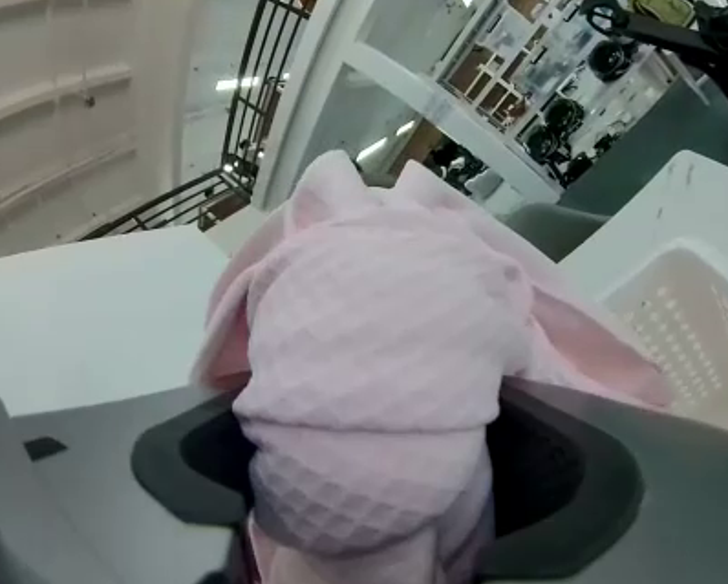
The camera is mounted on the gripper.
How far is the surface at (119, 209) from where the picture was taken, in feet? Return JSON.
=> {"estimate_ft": 14.8}
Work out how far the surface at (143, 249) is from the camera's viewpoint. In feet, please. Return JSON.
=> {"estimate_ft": 4.1}
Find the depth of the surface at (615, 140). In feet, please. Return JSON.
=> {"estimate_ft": 5.1}
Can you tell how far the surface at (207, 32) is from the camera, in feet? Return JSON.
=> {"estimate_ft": 10.2}
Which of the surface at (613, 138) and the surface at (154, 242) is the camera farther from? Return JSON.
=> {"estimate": "surface at (613, 138)"}
